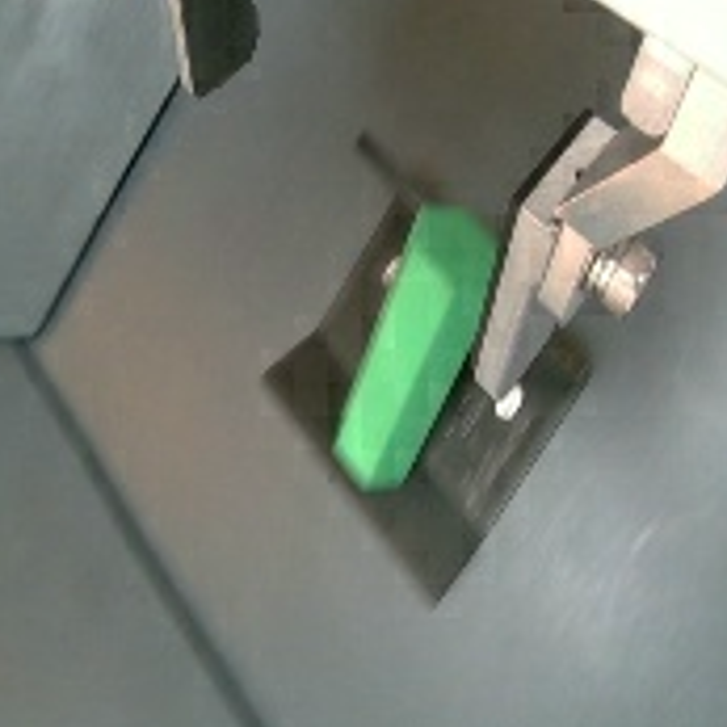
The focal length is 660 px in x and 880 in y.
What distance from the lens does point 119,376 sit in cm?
41.0

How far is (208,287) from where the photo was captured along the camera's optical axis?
0.391 metres

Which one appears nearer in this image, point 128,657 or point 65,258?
point 128,657

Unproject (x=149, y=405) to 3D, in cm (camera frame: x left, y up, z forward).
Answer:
(13.4, -2.0, 40.2)

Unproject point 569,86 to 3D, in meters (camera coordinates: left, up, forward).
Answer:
(-0.103, 0.104, 0.330)

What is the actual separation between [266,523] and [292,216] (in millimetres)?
132

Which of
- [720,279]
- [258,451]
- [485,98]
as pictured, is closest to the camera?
[720,279]

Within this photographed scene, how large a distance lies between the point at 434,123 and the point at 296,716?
0.827 ft

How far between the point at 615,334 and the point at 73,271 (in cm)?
33.4

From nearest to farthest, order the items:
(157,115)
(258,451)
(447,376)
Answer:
(447,376) → (258,451) → (157,115)

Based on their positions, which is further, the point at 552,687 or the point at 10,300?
the point at 10,300

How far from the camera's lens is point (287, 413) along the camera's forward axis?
33.2cm

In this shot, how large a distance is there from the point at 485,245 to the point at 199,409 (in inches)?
7.80

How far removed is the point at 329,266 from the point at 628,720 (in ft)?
0.721

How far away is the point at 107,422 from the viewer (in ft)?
1.350

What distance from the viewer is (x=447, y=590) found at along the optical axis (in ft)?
1.006

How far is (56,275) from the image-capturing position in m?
0.417

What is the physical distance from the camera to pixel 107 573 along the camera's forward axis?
0.382 m

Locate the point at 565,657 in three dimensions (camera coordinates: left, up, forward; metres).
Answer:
(-0.094, -0.103, 0.320)

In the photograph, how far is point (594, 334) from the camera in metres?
0.322

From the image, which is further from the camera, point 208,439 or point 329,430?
point 208,439

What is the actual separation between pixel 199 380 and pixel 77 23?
176mm

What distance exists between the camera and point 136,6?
37.7 cm
